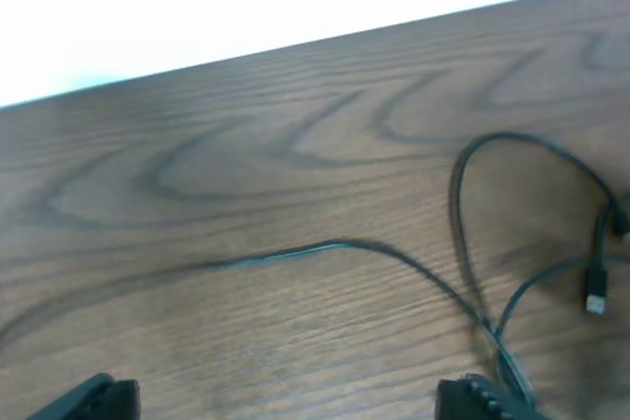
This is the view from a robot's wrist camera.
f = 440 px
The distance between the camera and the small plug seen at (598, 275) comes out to 0.364 m.
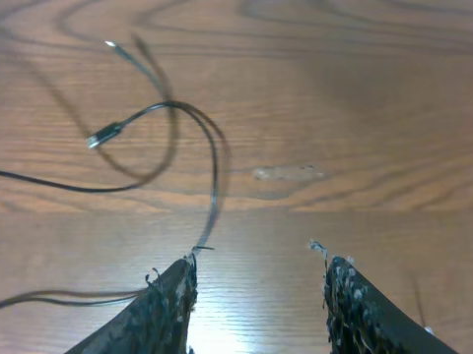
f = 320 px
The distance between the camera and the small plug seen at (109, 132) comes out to 0.393 m.
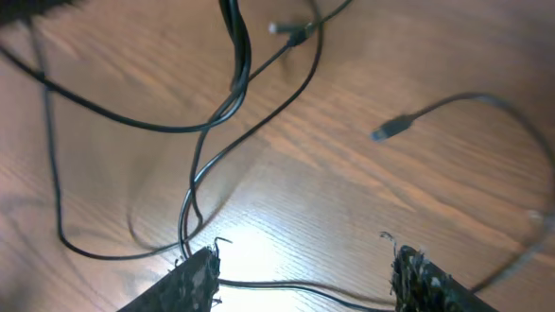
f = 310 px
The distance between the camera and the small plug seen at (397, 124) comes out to 0.325 m.
